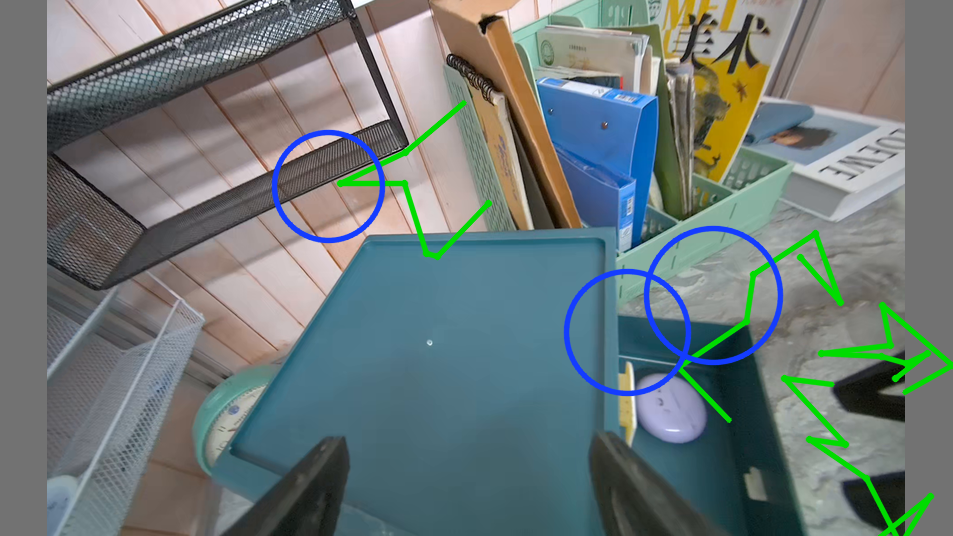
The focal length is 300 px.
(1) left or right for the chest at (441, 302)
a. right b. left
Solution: b
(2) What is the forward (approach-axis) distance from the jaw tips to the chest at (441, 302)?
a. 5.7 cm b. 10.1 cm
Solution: b
